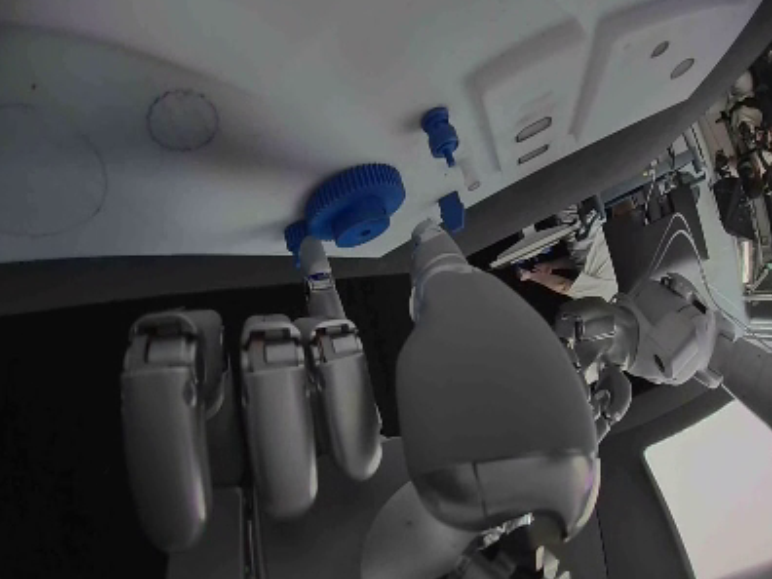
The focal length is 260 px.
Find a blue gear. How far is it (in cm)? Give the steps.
Location: (353, 207)
Edges: (309, 229), (401, 183)
Size in the image = √((401 − 309)² + (229 − 183)²) = 103 px
True size ≈ 5.4 cm
Depth = focal length × true size / size in the image = 260 × 5.4 / 103 = 13.6 cm
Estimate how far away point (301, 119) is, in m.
0.084
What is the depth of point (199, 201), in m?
0.097
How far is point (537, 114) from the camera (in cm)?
11.3
